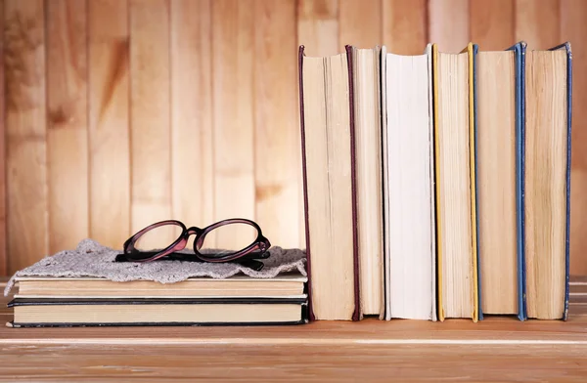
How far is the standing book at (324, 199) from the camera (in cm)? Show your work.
Edge pixels: (326, 57), (333, 320)
Real span ≈ 25.8 cm
Span in pixels = √((333 − 326)² + (320 − 57)²) = 263 px
Focal length ≈ 590 px
Depth = focal length × real span / span in pixels = 590 × 25.8 / 263 = 57.9 cm
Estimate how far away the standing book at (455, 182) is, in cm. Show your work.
Edge pixels: (453, 53), (459, 317)
Real span ≈ 25.8 cm
Span in pixels = √((459 − 453)² + (317 − 53)²) = 264 px
Depth = focal length × real span / span in pixels = 590 × 25.8 / 264 = 57.7 cm
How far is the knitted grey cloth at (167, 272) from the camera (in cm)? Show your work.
Edge pixels: (13, 274), (305, 255)
Real span ≈ 29.3 cm
Span in pixels = √((305 − 13)² + (274 − 255)²) = 293 px
Depth = focal length × real span / span in pixels = 590 × 29.3 / 293 = 59.0 cm
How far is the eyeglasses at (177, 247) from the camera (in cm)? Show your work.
Edge pixels: (123, 243), (269, 251)
Real span ≈ 15.7 cm
Span in pixels = √((269 − 123)² + (251 − 243)²) = 146 px
Depth = focal length × real span / span in pixels = 590 × 15.7 / 146 = 63.4 cm
